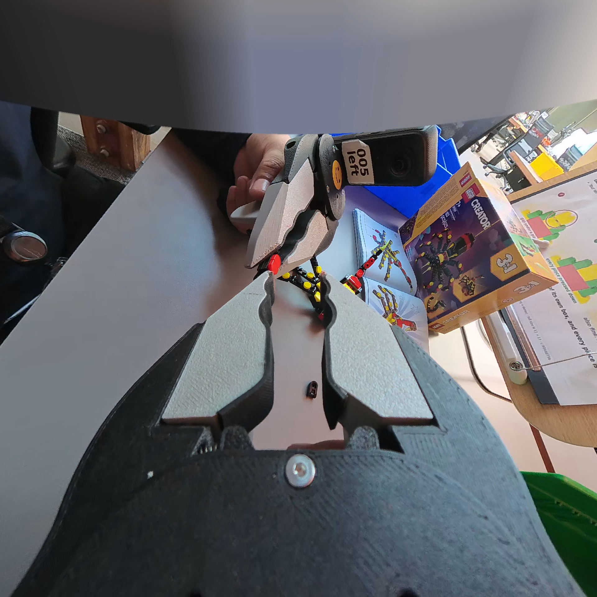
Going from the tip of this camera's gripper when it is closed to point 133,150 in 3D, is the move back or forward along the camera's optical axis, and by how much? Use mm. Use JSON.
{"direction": "forward", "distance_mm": 891}

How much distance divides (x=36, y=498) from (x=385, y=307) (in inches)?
13.05

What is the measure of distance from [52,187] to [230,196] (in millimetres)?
221

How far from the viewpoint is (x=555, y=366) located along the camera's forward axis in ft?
0.905

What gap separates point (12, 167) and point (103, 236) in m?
0.097

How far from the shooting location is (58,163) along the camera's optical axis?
970 millimetres

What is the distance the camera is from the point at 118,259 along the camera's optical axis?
206mm

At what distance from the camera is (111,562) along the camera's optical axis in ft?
0.127

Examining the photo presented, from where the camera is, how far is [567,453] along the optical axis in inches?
14.79

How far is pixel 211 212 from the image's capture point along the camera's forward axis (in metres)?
0.275

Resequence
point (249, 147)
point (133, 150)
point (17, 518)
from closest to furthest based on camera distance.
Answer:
point (17, 518) → point (249, 147) → point (133, 150)

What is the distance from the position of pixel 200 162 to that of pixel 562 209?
0.480m

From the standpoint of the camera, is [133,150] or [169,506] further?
[133,150]

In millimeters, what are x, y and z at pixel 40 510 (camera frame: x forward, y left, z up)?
(130, 133, -110)

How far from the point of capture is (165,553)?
40 millimetres

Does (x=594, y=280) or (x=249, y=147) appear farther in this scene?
(x=594, y=280)

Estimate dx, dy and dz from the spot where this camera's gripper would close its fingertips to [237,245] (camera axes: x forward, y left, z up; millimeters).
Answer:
(118, 66, 43)

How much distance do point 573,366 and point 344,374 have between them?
0.344m

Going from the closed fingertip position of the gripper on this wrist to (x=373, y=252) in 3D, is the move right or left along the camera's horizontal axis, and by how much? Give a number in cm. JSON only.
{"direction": "right", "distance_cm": 11.0}

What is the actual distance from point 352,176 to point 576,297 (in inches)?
11.76

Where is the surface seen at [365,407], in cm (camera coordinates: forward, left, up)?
(6.6, -1.8, -2.9)

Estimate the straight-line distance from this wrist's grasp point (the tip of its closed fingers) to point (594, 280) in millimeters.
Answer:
367

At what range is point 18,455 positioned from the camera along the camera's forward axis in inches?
5.30

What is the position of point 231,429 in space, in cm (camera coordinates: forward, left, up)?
(6.0, 1.6, -3.1)

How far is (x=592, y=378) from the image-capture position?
0.256 metres

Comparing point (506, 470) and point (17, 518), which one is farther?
point (17, 518)

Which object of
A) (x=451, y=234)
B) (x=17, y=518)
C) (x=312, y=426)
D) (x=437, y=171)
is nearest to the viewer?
(x=17, y=518)
